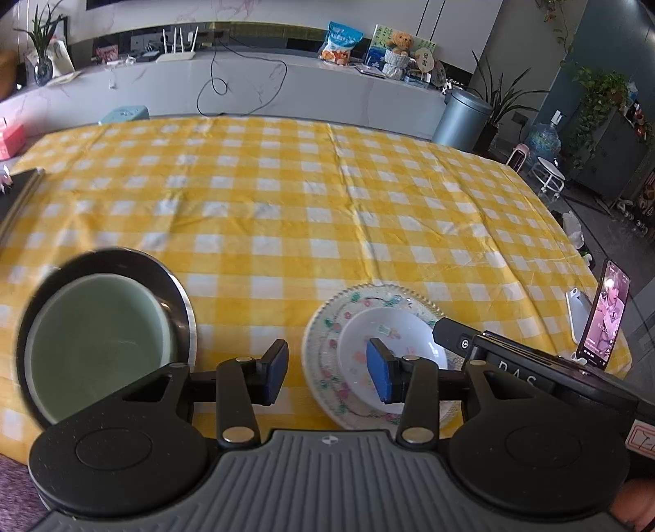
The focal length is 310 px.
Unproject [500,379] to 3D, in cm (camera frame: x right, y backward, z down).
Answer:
(5.5, -8.2, 3.4)

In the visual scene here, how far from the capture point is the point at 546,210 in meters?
0.574

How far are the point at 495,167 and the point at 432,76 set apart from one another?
4.066ft

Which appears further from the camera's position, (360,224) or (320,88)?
(320,88)

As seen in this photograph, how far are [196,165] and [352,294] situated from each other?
0.951 ft

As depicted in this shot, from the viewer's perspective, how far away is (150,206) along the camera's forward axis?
0.317 m

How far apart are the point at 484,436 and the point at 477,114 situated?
5.536 ft

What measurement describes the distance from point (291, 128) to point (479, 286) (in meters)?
0.409

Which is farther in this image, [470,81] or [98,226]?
[470,81]

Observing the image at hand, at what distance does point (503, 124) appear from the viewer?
184.5cm

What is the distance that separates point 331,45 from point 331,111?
400mm

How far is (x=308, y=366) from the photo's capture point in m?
0.229

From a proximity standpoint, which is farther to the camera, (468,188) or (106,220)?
(468,188)

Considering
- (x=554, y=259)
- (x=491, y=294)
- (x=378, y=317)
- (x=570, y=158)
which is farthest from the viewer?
(x=570, y=158)

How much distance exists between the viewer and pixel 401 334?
10.28 inches

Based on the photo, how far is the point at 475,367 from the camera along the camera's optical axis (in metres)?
0.092

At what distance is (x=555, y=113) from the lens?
1.637 m

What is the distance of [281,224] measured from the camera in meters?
0.342

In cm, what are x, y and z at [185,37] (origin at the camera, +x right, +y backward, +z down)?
(-74.4, -109.6, -122.7)

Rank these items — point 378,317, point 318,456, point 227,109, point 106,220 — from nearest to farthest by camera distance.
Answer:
point 318,456
point 378,317
point 106,220
point 227,109

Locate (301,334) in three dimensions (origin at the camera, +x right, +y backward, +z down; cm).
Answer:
(-2.4, -26.2, 5.3)

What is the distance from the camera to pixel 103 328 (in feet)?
0.502

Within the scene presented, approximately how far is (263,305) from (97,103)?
1668 millimetres
